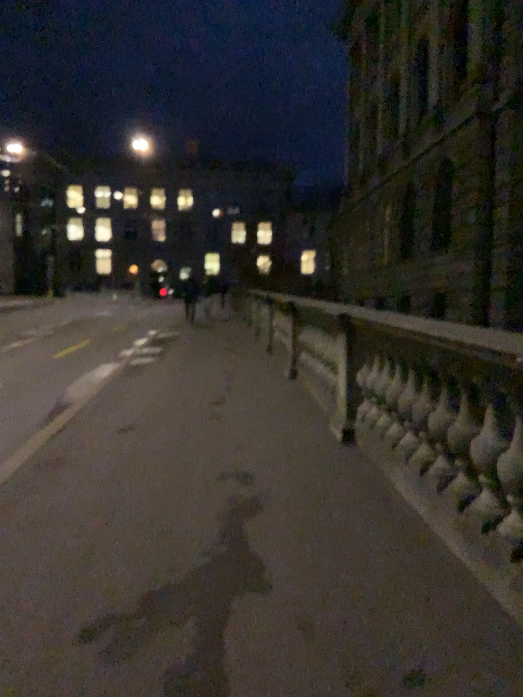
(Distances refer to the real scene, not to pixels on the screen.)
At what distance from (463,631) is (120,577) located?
1.45m

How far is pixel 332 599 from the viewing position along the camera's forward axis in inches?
94.7

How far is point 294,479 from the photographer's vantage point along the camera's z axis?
384 cm

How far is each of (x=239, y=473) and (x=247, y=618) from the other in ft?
5.58

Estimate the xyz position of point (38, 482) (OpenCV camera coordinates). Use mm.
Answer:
(-1486, 943, 3936)

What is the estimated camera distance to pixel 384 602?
2.37 m

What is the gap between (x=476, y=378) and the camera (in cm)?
280

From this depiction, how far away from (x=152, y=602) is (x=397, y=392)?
7.01 ft

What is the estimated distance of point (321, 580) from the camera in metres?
2.56

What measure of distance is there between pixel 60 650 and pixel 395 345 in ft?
8.68

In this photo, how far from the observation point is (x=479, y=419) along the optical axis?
8.93 feet

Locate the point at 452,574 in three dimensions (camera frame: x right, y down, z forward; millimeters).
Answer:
(831, 1013, 2551)

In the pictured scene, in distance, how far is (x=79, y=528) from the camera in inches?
125

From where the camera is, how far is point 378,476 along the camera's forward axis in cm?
385

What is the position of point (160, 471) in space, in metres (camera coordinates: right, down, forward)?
(-0.69, 0.90, 4.08)

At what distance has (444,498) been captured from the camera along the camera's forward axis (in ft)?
10.0

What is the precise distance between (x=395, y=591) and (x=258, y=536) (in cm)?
81
